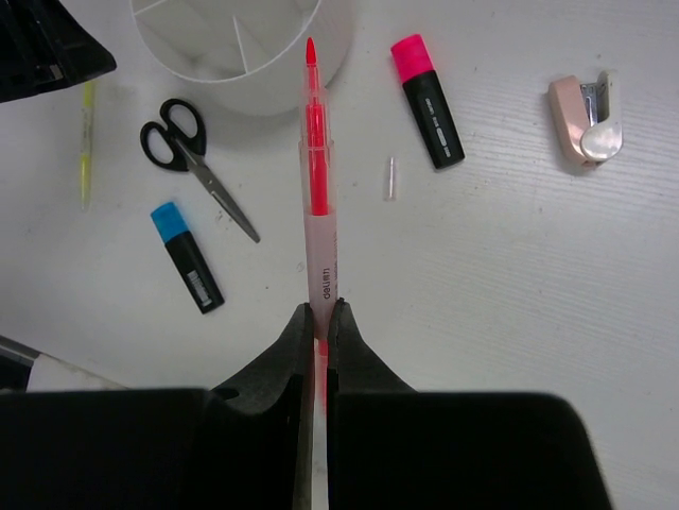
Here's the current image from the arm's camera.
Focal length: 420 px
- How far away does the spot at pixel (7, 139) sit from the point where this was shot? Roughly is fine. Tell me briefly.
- About 44 cm.
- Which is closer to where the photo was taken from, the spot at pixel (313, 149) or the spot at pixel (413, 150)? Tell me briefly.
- Closer: the spot at pixel (313, 149)
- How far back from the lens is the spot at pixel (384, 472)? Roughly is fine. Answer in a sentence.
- Its depth is about 3 cm.
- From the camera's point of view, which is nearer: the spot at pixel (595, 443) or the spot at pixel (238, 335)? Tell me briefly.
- Should be the spot at pixel (595, 443).
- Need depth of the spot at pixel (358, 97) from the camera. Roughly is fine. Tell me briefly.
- Roughly 35 cm from the viewpoint.
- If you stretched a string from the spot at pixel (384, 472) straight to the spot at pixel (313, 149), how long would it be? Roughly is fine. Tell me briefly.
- 9 cm or so.
